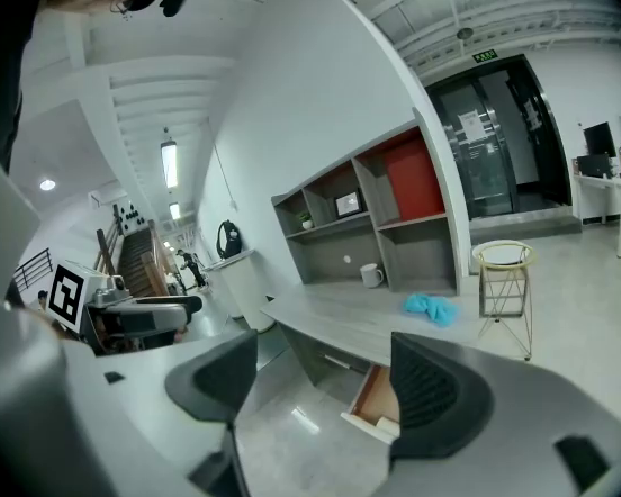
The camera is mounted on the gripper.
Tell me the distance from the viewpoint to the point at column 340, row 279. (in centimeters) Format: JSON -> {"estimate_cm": 100.2}
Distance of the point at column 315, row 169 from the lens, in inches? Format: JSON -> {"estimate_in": 34.5}
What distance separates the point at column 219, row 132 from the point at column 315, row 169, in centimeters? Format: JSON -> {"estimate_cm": 157.5}
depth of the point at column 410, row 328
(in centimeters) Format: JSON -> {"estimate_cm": 41.7}
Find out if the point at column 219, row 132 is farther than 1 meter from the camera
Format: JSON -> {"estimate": true}
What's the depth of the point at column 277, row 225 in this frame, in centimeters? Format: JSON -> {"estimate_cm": 138.0}
